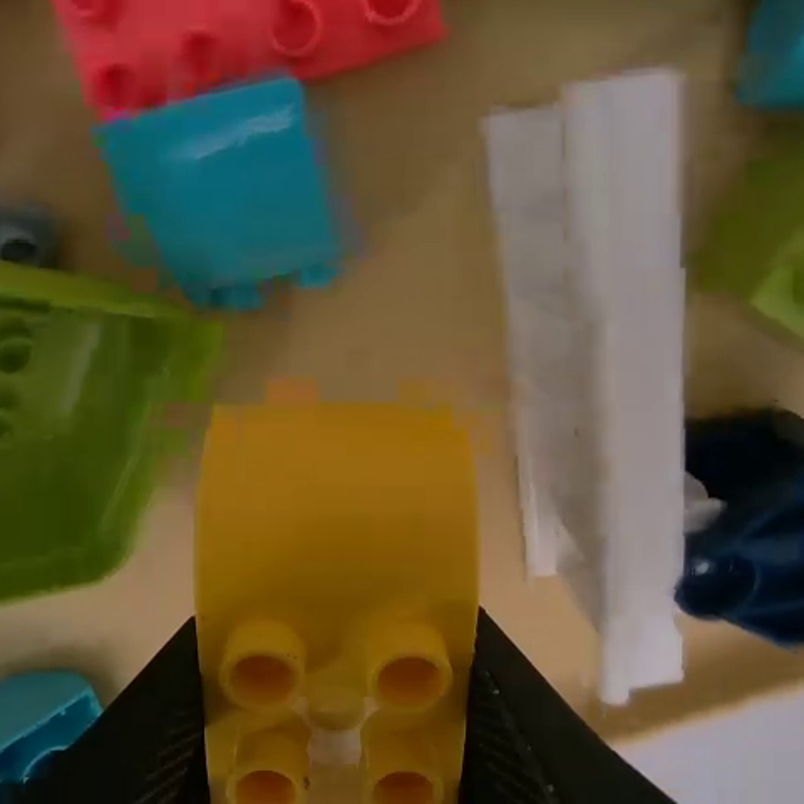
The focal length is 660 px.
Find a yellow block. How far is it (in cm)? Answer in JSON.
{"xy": [335, 521], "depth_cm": 7.5}
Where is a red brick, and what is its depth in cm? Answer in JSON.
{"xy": [243, 51], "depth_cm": 10.9}
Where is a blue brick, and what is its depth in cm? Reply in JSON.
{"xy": [221, 186], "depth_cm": 10.3}
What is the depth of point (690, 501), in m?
0.113
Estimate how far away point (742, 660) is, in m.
0.153
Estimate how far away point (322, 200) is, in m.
0.105
